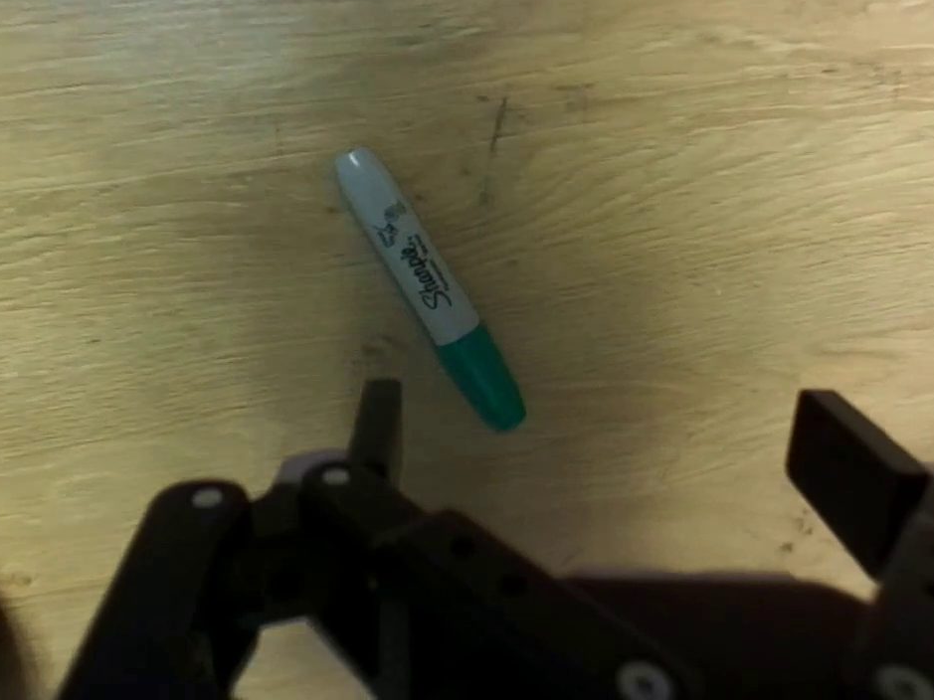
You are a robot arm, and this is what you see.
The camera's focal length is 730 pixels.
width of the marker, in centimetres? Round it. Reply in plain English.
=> Maybe 2 centimeters.
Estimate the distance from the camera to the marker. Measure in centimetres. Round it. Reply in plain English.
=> Depth: 31 centimeters.
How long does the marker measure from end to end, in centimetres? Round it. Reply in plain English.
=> 14 centimeters end to end.
